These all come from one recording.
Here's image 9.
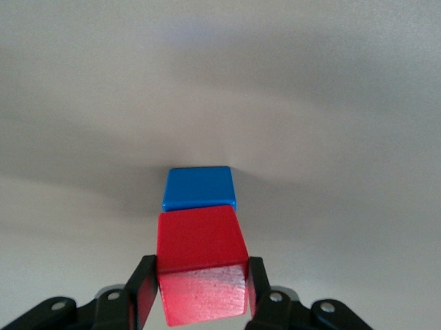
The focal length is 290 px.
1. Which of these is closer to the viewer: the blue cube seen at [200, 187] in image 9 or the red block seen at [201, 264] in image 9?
red block
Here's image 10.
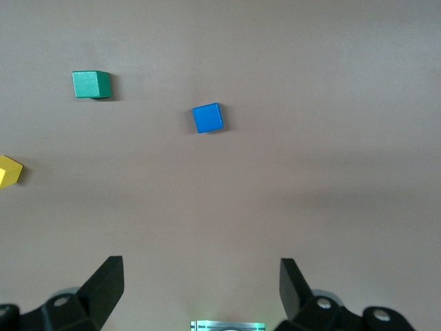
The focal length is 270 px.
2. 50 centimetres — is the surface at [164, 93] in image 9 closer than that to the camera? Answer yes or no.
Yes
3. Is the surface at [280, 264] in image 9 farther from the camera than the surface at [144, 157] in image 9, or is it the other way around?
surface at [280, 264] in image 9
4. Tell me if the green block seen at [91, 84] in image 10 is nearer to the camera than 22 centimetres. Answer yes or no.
No
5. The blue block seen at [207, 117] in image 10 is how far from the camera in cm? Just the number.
51.2
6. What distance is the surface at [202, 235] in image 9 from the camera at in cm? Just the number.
16.3
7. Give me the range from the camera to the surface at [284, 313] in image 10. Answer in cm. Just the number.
67.4
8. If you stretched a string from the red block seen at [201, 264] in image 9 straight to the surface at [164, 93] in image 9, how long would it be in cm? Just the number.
11.7
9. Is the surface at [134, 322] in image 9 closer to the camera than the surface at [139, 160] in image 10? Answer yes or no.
Yes
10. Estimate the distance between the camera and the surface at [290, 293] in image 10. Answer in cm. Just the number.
12.6
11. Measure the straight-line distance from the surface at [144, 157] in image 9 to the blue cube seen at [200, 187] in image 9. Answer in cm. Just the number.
5.3
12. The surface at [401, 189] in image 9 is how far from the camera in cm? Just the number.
24.3
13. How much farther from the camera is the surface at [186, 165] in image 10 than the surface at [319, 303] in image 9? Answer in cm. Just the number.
47.8
